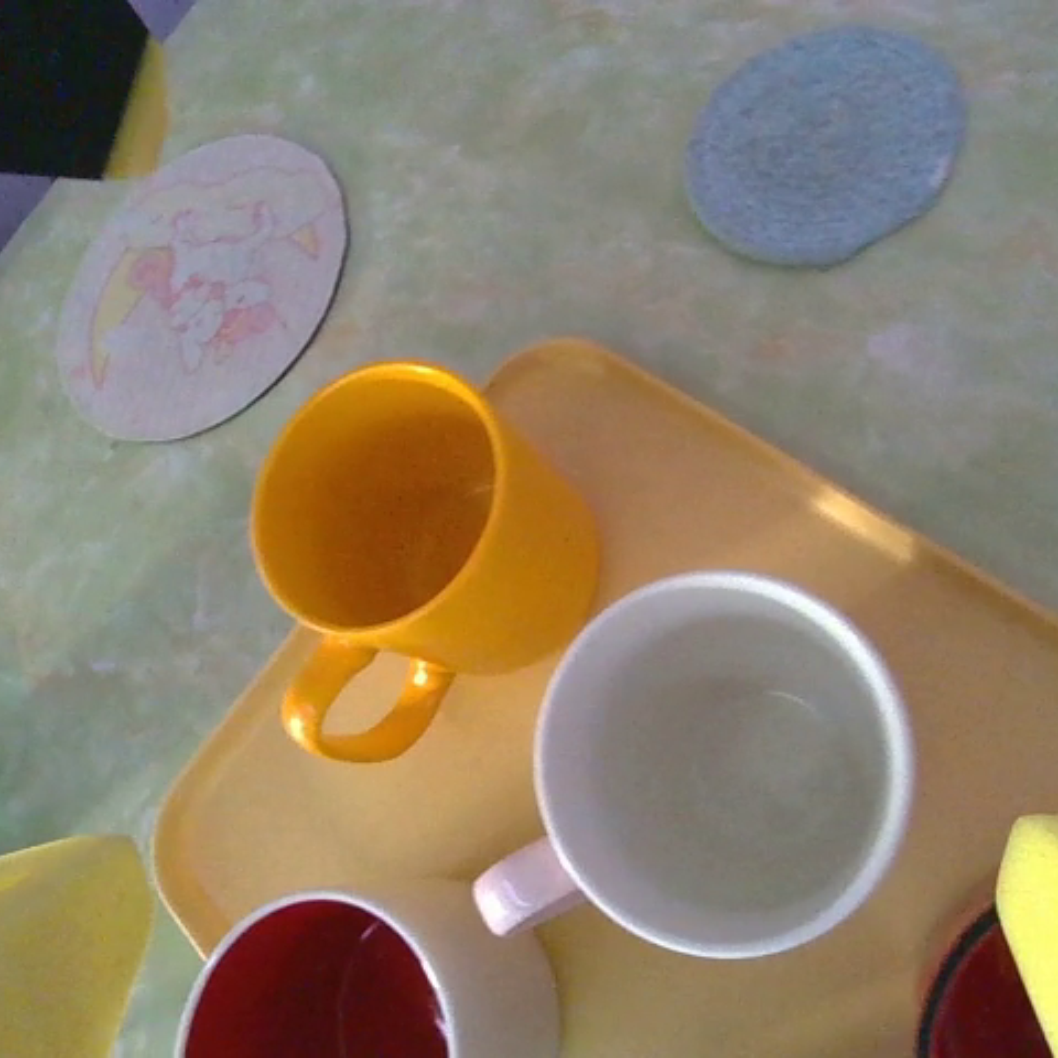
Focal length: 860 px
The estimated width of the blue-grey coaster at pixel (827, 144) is 10.9 centimetres.
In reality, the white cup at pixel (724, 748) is 8.0 centimetres wide.
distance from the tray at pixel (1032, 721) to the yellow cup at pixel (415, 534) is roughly 21.6 centimetres
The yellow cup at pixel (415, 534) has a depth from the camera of 32.7 centimetres.
